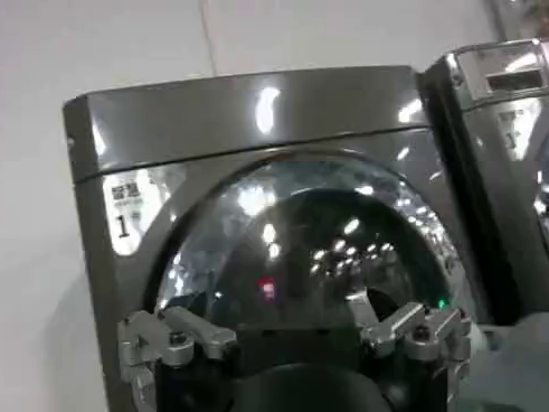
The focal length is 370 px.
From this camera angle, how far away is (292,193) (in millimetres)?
610

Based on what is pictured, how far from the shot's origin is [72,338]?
1.119 metres

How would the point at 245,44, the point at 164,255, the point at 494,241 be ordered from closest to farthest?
the point at 164,255 → the point at 494,241 → the point at 245,44

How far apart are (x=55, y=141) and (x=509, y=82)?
1321 millimetres

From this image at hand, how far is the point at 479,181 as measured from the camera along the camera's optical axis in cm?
73.5

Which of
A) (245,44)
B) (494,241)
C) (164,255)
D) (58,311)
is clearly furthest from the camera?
(245,44)

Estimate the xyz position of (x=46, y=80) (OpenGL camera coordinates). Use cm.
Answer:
(-79.7, 43.9, -128.3)

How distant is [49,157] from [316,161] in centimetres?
101.7

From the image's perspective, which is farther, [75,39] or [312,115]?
[75,39]

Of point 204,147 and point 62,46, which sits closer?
point 204,147

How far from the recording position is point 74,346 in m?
1.114

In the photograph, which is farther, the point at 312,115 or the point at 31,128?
the point at 31,128

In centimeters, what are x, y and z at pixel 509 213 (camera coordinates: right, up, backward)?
(45.8, -1.4, -71.6)

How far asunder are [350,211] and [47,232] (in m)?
1.011

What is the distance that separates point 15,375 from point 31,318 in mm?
160

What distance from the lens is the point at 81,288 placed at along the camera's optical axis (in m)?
1.156

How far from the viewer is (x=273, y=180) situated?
1.986 ft

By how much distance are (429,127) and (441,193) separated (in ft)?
0.436

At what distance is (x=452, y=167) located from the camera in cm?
78.2

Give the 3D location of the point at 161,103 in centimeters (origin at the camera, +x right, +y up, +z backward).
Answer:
(-17.7, 16.1, -58.0)

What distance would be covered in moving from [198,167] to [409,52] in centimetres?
162.6

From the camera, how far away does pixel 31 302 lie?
43.69 inches

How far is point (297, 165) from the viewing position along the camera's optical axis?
0.619 metres
